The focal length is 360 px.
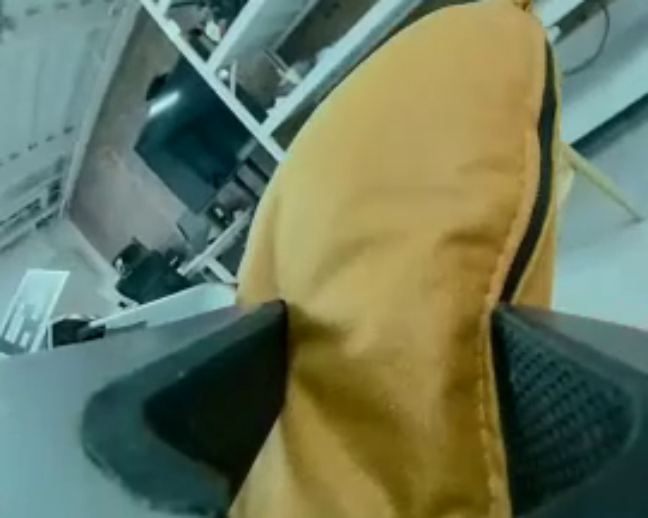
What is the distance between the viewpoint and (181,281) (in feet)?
8.509

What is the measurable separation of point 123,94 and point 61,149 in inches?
57.12

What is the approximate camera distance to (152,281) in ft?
8.190

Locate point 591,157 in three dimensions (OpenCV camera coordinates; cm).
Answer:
(103.5, -33.5, 113.8)

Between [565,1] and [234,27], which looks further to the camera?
[234,27]

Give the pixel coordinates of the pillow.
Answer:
(402, 226)

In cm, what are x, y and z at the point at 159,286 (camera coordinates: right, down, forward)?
(-111.0, 22.3, 252.1)

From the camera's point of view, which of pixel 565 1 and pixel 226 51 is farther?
pixel 226 51

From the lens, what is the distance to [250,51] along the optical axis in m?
1.770

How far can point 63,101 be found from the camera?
10.390 ft

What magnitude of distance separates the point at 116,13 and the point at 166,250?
249.0 cm

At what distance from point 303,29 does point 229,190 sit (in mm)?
1488

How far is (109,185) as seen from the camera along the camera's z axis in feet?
12.782

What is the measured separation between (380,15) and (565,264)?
1085 millimetres

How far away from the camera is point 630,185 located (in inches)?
35.77

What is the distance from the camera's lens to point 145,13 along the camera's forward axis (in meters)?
2.244

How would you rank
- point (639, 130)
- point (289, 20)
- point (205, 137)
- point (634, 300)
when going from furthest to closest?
point (205, 137) → point (289, 20) → point (639, 130) → point (634, 300)

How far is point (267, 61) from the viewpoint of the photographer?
2032mm
